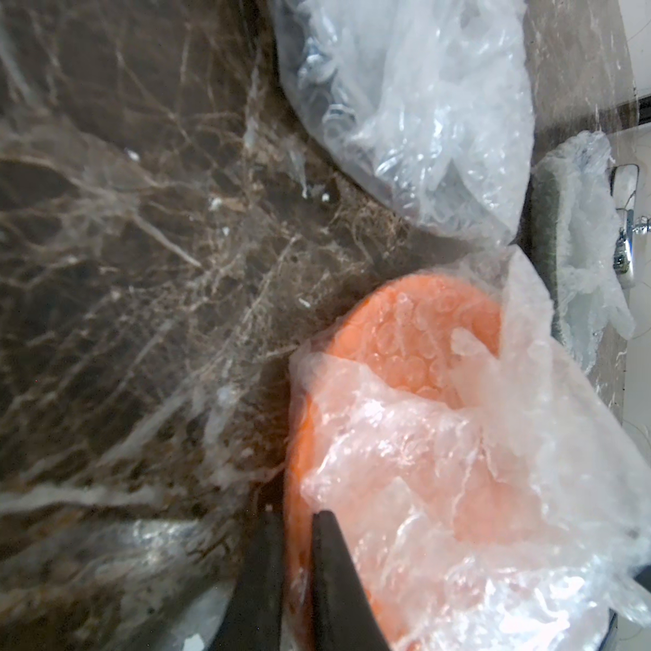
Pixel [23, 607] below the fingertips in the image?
yes
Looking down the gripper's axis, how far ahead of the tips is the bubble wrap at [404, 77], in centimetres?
roughly 4.8 centimetres
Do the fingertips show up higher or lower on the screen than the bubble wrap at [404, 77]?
lower
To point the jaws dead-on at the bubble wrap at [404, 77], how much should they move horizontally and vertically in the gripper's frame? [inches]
right by 1.1 inches, up by 3.9 inches
